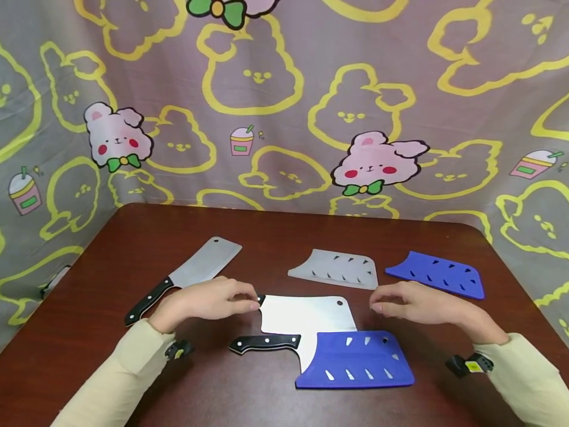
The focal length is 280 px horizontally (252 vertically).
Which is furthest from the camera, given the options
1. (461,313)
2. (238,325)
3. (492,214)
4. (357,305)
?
(492,214)

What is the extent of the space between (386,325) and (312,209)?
1.184 ft

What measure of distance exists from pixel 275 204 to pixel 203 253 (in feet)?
0.828

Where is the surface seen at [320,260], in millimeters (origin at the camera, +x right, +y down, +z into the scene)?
(82, 121, 659)

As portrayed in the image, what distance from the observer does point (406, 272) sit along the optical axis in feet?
2.136

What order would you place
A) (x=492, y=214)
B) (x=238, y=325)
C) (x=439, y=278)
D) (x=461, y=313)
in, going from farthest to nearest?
(x=492, y=214) > (x=439, y=278) > (x=238, y=325) > (x=461, y=313)

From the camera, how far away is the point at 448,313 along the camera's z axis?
16.34 inches

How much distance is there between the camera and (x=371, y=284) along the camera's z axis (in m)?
0.618

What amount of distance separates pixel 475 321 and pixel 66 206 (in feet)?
2.371

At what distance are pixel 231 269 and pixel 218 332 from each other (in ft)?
0.511

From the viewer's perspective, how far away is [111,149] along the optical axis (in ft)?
2.210

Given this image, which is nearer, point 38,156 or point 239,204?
point 38,156

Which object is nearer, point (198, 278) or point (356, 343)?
point (356, 343)

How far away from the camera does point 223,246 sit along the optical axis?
673mm

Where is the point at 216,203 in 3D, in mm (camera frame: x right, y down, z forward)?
(-195, -32, 791)

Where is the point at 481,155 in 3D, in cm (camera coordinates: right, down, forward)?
(39.7, -13.1, 60.5)

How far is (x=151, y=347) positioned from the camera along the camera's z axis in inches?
13.48

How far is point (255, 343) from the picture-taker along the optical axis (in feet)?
1.605

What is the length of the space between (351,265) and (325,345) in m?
0.213

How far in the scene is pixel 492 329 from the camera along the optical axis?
0.401 m

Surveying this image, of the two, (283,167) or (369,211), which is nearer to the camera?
(283,167)

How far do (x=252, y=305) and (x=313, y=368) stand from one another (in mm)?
159

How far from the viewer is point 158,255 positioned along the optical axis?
0.632 meters
